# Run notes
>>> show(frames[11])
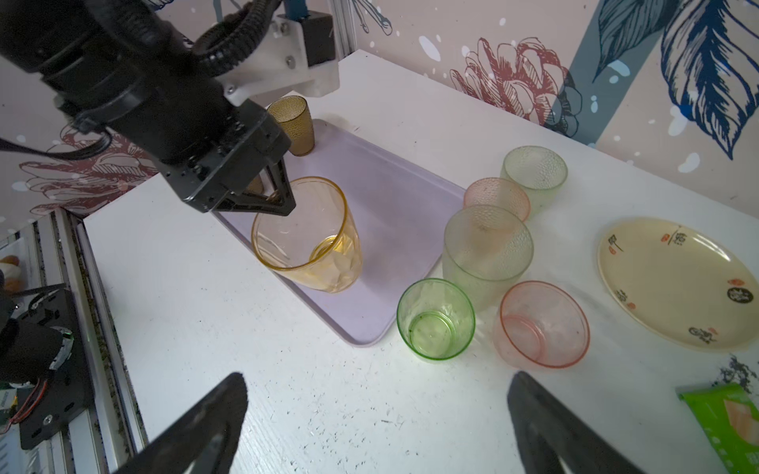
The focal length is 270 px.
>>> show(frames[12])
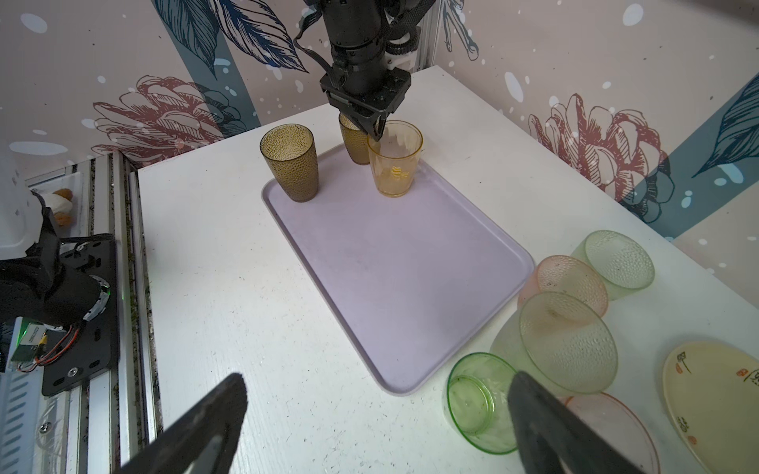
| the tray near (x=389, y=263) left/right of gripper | right |
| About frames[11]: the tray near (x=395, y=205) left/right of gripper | right |
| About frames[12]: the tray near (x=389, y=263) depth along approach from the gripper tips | 0.268 meters |
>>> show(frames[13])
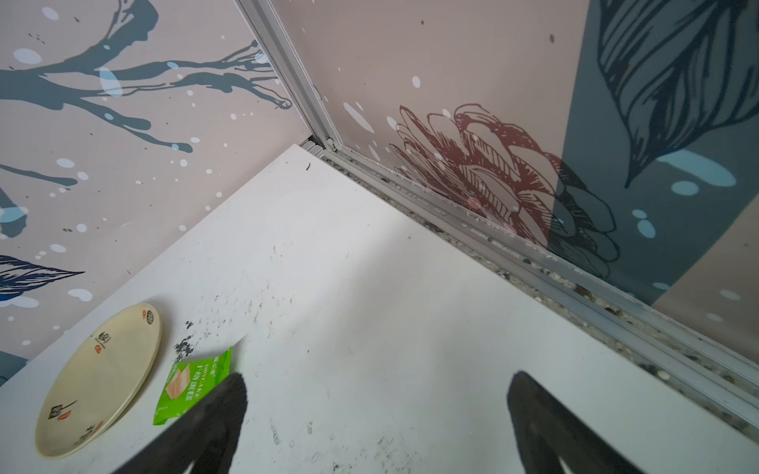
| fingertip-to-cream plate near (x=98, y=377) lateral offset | left by 0.335 meters |
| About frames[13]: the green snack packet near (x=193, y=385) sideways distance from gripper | left by 0.172 meters |
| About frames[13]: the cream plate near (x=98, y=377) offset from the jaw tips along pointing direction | 0.154 meters |
